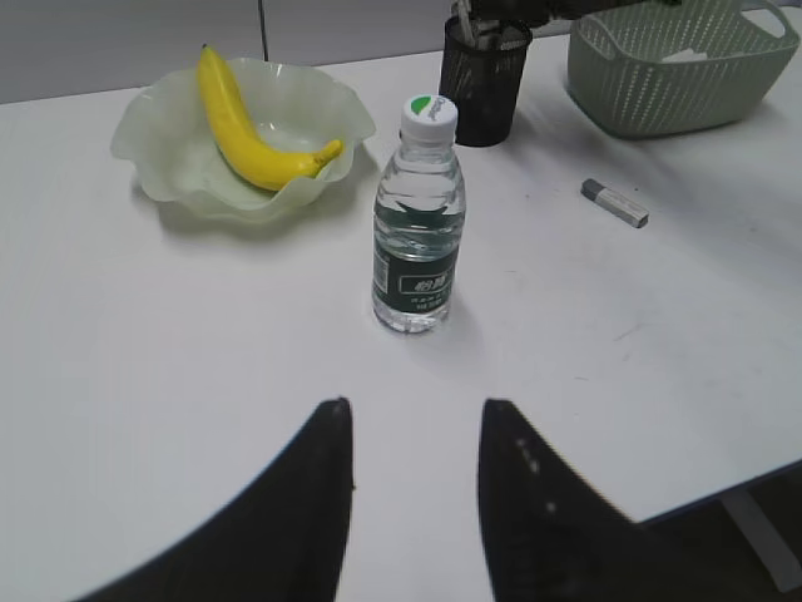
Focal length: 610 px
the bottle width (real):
6 cm
